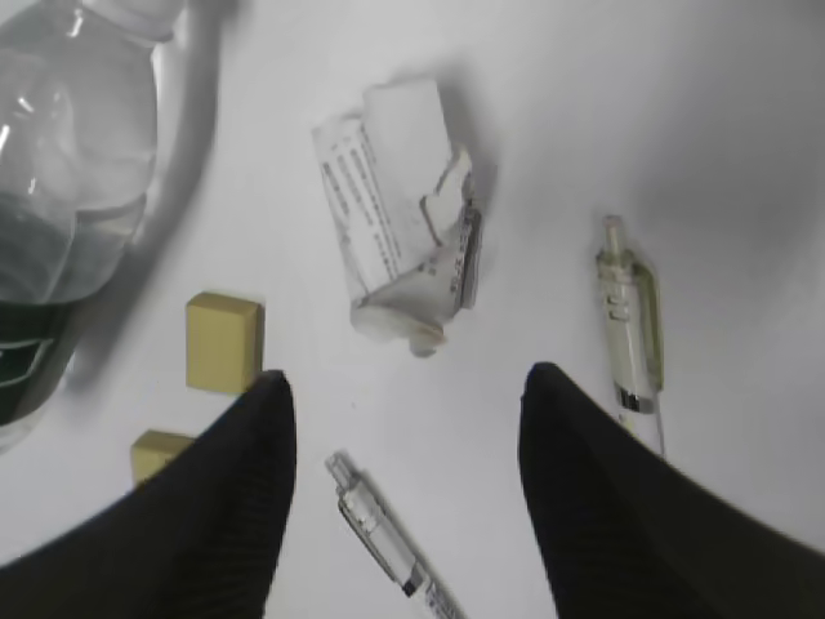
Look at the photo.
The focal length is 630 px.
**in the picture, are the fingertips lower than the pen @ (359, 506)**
No

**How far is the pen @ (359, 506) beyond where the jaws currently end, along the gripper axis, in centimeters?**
8.0 centimeters

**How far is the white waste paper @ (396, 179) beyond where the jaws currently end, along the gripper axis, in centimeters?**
6.1 centimeters

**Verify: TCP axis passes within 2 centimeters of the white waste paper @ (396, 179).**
No

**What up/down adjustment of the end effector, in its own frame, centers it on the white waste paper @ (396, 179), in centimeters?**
Up by 3.0 centimeters

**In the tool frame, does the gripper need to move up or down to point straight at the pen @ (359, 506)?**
Down

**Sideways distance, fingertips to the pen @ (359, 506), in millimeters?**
Left by 17 millimeters

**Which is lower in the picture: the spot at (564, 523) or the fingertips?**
The spot at (564, 523)

